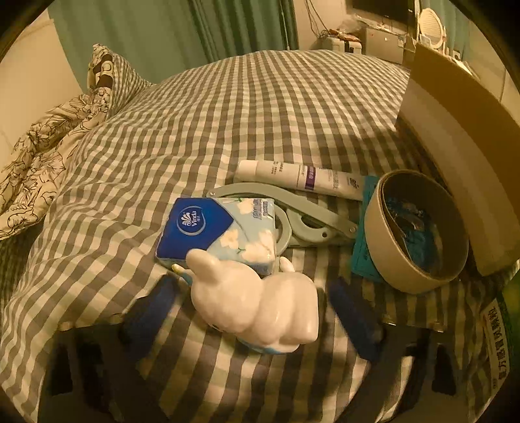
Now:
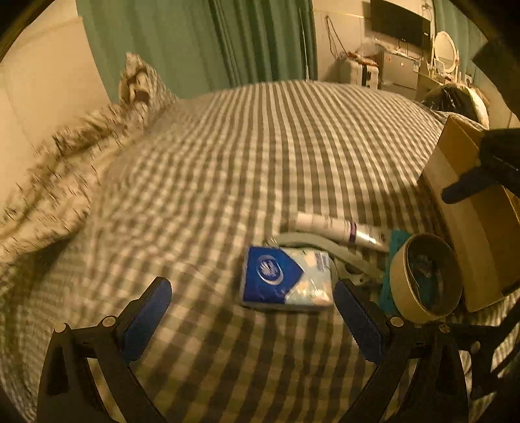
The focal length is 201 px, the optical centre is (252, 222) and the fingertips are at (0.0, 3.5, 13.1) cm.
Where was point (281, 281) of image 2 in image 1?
[202, 232]
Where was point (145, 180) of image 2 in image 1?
[98, 153]
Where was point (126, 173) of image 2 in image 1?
[83, 150]
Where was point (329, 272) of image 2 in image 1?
[272, 221]
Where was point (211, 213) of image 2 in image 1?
[152, 174]
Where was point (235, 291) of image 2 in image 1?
[155, 248]
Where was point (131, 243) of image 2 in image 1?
[72, 209]
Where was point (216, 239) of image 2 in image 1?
[151, 199]
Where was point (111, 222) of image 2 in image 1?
[62, 195]
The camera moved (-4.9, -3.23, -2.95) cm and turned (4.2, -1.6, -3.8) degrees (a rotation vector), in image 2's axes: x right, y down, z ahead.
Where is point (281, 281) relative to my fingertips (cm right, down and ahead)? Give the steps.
In image 1: (202, 232)
Lens distortion: small
With the camera's turn undone = (202, 232) rotated by (-4.2, 1.6, 3.8) degrees = (207, 244)
Shift in x = 207 - 281 = -74 px
Pixels from centre = 207 - 252 = -45 px
Depth = (focal length * move right - pixels from centre * move ahead) / shift = (201 * (-4.9) - (-45) * (-2.95)) / (-74) = (-984.9 - 132.75) / (-74) = -1117.65 / (-74) = 15.1 cm
Right of the camera: about 2.3 cm
Down from the camera: about 4.6 cm
Offset = (right, down, depth) - fingertips = (2.3, 4.6, 15.1) - (0.0, 3.5, 13.1) = (2.3, 1.1, 2.0) cm
Between the fingers? no
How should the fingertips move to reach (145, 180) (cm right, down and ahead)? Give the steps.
In image 1: (98, 153)
Lens distortion: too large to triangulate
Estimated depth: about 23.8 cm
Right of the camera: about -14.3 cm
Down from the camera: about -5.7 cm
Offset = (right, down, depth) - fingertips = (-14.3, -5.7, 23.8) - (0.0, 3.5, 13.1) = (-14.3, -9.2, 10.7) cm
Between the fingers? no
